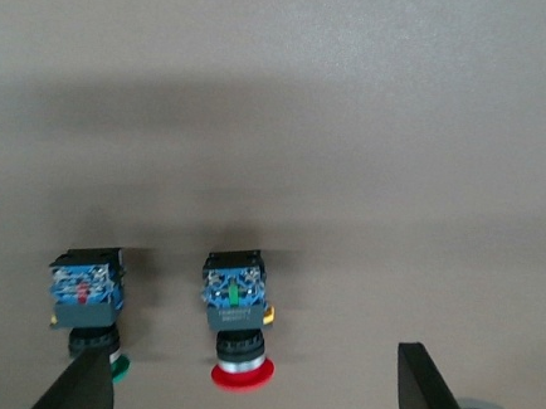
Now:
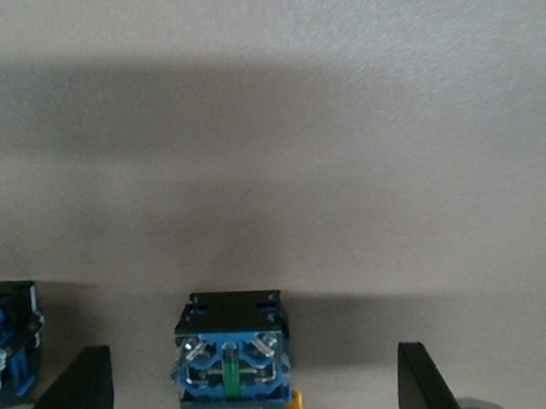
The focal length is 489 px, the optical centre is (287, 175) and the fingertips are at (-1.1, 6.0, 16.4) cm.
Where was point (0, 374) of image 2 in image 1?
[110, 294]
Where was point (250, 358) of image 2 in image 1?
[243, 283]
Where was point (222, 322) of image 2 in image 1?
[227, 264]
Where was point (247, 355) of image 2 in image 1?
[241, 281]
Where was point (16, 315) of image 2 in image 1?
[115, 264]
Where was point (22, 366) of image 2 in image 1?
[117, 295]
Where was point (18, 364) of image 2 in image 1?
[115, 293]
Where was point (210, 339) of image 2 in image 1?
[221, 272]
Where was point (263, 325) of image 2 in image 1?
[250, 265]
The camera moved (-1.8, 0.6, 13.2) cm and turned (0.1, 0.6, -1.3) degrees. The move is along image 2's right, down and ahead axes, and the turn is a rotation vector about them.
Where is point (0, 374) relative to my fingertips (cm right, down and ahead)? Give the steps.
Match in image 1: (110, 294)
Lens distortion: small
Corrected for the turn = (110, 294) rotated by (-0.1, -0.6, 1.3) degrees = (101, 291)
Parallax in x = 101 - 0 = 101 px
Pixels from centre = 101 - 287 = -186 px
Depth = (focal length * move right - pixels from centre * move ahead) / parallax = (489 * (-1.8) - (-186) * 13.2) / 101 = (-880.2 - (-2455.2)) / 101 = 1575 / 101 = 15.6 cm
Right of the camera ~ -9.3 cm
Down from the camera ~ 6.4 cm
Offset = (right, down, depth) - fingertips = (-9.3, 6.4, 15.6) - (-1.1, 6.0, 16.4) = (-8.2, 0.4, -0.8) cm
Between the fingers? no
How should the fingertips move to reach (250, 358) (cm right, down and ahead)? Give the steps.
Match in image 1: (243, 283)
Lens distortion: small
Corrected for the turn = (243, 283) rotated by (-0.1, -0.6, 1.3) degrees = (235, 283)
Parallax in y = 283 - 358 = -75 px
Pixels from centre = 283 - 175 = 108 px
Depth = (focal length * move down - pixels from centre * move ahead) / parallax = (489 * 0.6 - 108 * 13.2) / (-75) = (293.4 - 1425.6) / (-75) = -1132.2 / (-75) = 15.1 cm
Right of the camera = (x - centre x) * depth / focal length = (250 - 287) * 15.1 / 489 = -1.1 cm
Down from the camera = (y - centre y) * depth / focal length = (358 - 175) * 15.1 / 489 = 5.7 cm
Offset = (right, down, depth) - fingertips = (-1.1, 5.7, 15.1) - (-1.1, 6.0, 16.4) = (0.0, -0.3, -1.3) cm
Between the fingers? yes
